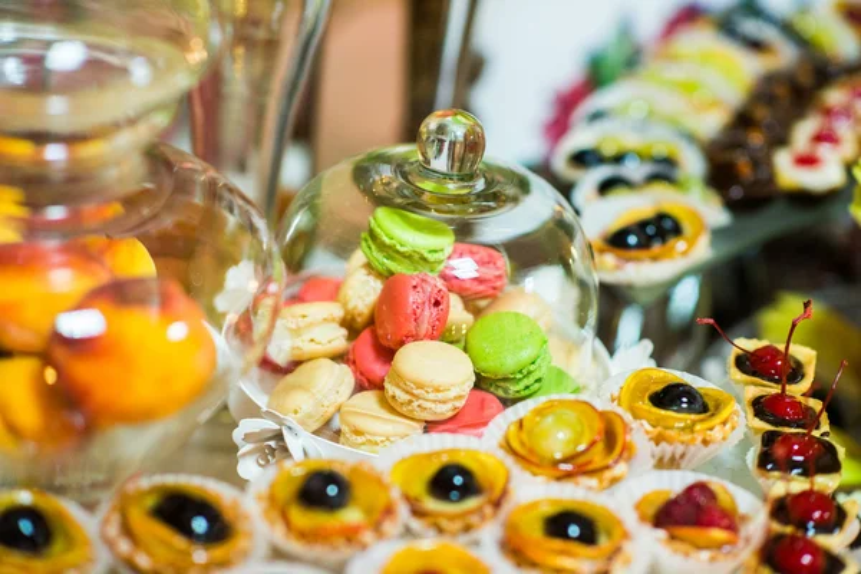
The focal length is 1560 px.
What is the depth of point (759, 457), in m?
0.71
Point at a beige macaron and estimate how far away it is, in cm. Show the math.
Position in the image: (429, 380)
Opposite edges: (383, 388), (474, 372)
Size in the image = √((474 - 383)² + (388 - 372)²) = 92 px
Physical size ≈ 4.4 cm
Distance from the camera = focal length × physical size / size in the image = 1560 × 4.4 / 92 = 74.6 cm
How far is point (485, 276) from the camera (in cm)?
80.3
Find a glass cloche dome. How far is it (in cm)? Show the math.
Position in the image: (435, 273)
Opposite edges: (286, 290), (593, 261)
Size in the image = √((593 - 286)² + (290 - 261)²) = 308 px
Physical size ≈ 15.9 cm
Distance from the camera = focal length × physical size / size in the image = 1560 × 15.9 / 308 = 80.5 cm
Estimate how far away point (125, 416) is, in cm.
61.9
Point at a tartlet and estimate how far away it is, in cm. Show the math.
Position in the image: (327, 508)
Opposite edges: (259, 504), (402, 514)
Size in the image = √((402 - 259)² + (514 - 504)²) = 143 px
Physical size ≈ 5.8 cm
Distance from the camera = focal length × physical size / size in the image = 1560 × 5.8 / 143 = 63.3 cm
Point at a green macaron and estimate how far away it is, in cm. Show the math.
Position in the image: (405, 243)
Opposite edges: (362, 237), (452, 247)
Size in the image = √((452 - 362)² + (247 - 237)²) = 91 px
Physical size ≈ 4.6 cm
Distance from the camera = focal length × physical size / size in the image = 1560 × 4.6 / 91 = 78.9 cm
